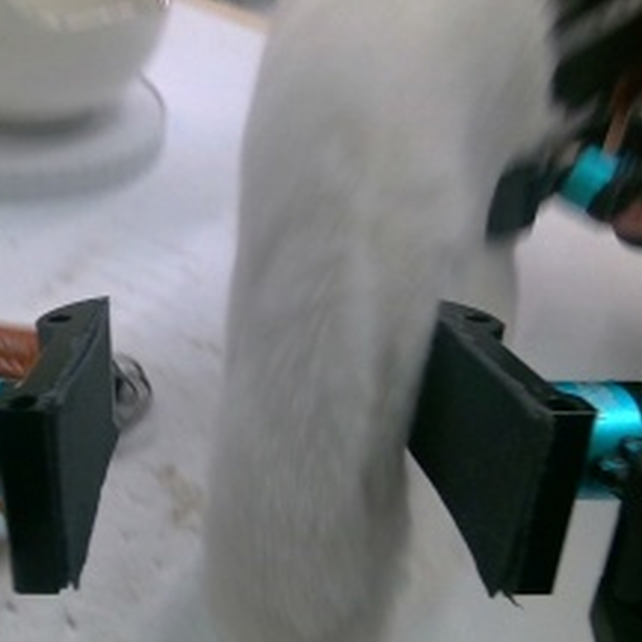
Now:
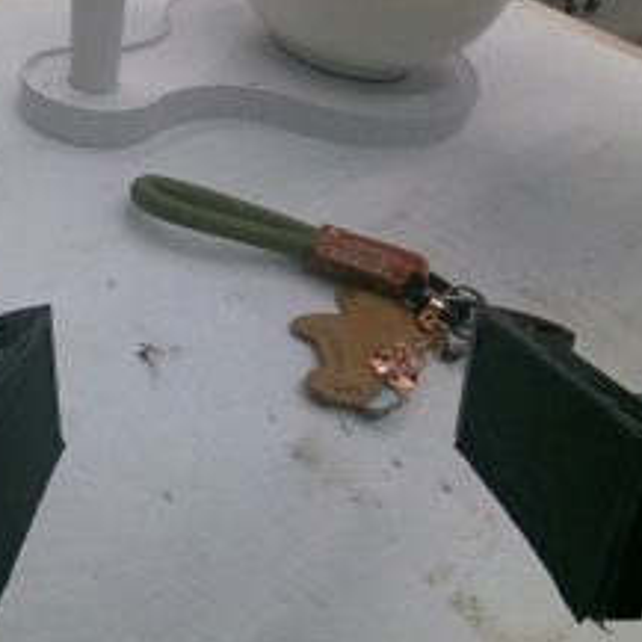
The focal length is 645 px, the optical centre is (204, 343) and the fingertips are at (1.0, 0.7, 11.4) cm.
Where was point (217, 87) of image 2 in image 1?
out of view
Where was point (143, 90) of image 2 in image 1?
out of view
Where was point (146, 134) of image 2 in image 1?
out of view
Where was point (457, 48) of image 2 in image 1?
[134, 76]
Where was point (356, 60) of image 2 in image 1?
[24, 110]
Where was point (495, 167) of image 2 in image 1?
[185, 200]
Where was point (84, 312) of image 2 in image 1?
out of view
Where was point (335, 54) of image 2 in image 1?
[1, 107]
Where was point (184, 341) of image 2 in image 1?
out of view
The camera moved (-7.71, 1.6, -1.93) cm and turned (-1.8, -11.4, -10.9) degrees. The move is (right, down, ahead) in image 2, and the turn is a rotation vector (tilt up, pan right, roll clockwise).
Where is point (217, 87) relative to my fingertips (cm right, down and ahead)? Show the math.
Match in image 1: out of view, so can't triangulate
Depth: about 28.0 cm
Right of the camera = (x - centre x) * depth / focal length = (217 - 204) * 28.0 / 645 = 0.6 cm
Down from the camera = (y - centre y) * depth / focal length = (87 - 343) * 28.0 / 645 = -11.1 cm
Offset = (right, down, depth) - fingertips = (0.6, -11.1, 28.0) - (1.0, 0.7, 11.4) = (-0.4, -11.8, 16.6) cm
Is that point where the fingertips would close? no
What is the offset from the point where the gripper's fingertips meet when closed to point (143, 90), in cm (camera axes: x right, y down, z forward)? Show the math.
Match in image 1: out of view, so can't triangulate
Depth: about 26.5 cm
Right of the camera = (x - centre x) * depth / focal length = (143 - 204) * 26.5 / 645 = -2.5 cm
Down from the camera = (y - centre y) * depth / focal length = (90 - 343) * 26.5 / 645 = -10.4 cm
Offset = (right, down, depth) - fingertips = (-2.5, -10.4, 26.5) - (1.0, 0.7, 11.4) = (-3.5, -11.1, 15.1) cm
Is that point where the fingertips would close? no
